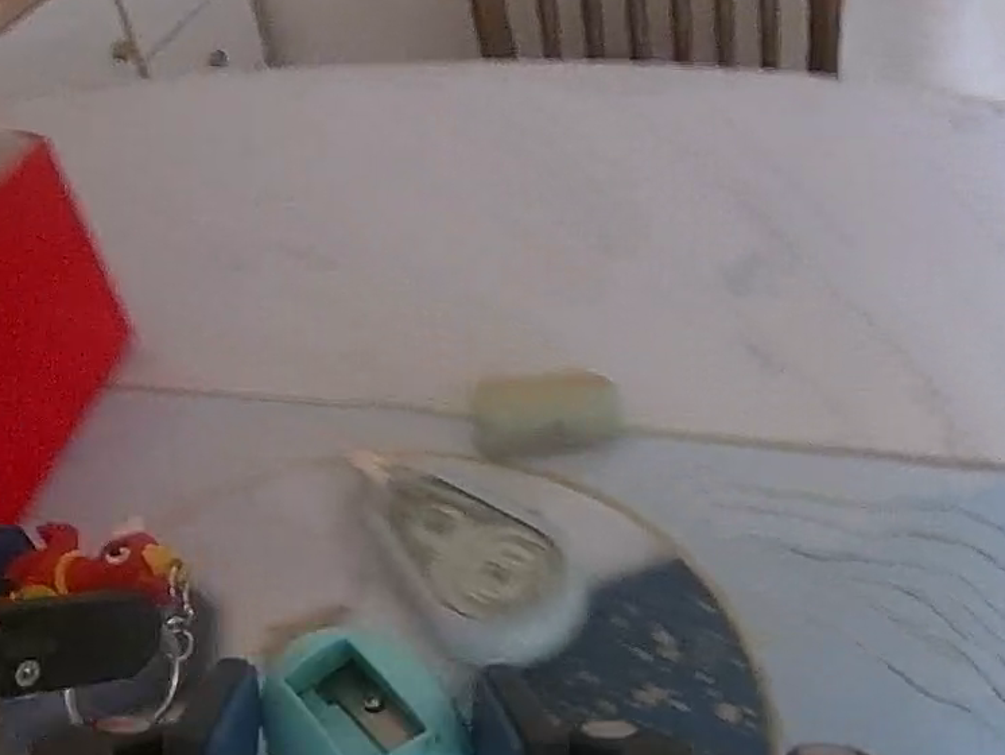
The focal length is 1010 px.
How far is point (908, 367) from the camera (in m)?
0.343
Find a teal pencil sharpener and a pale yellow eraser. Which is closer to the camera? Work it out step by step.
Teal pencil sharpener: at (365, 734), depth ≈ 13.3 cm
Pale yellow eraser: at (538, 411), depth ≈ 34.0 cm
Comparison: 13.3 < 34.0
Answer: teal pencil sharpener
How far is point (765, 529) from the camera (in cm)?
30.9
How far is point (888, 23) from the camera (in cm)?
105.4
